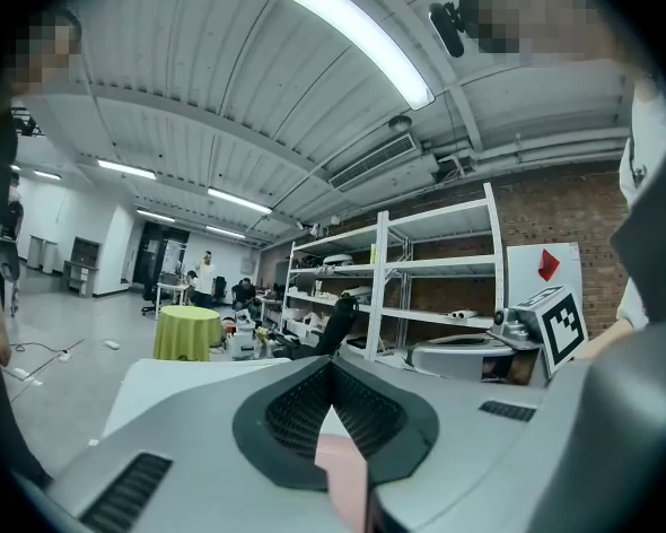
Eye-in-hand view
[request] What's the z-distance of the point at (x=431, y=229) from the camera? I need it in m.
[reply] about 1.596m
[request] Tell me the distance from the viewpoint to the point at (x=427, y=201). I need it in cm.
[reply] about 200.4cm
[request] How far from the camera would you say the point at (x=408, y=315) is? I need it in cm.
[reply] about 132.9cm
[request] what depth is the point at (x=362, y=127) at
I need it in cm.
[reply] about 158.5cm
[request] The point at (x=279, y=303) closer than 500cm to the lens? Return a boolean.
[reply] true
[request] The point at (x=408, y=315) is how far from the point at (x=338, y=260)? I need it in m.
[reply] about 1.199m
